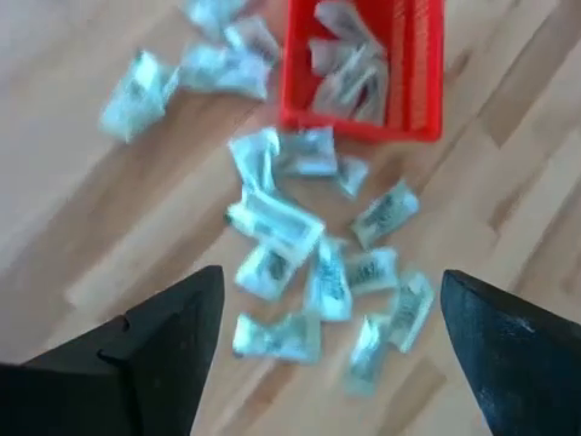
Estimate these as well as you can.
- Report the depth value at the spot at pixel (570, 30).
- About 40 centimetres.
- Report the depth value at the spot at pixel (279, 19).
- About 30 centimetres.
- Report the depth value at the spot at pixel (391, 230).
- About 31 centimetres.
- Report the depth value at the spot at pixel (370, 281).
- About 29 centimetres.
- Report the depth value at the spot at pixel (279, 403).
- About 27 centimetres.
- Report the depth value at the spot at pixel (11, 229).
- About 23 centimetres.
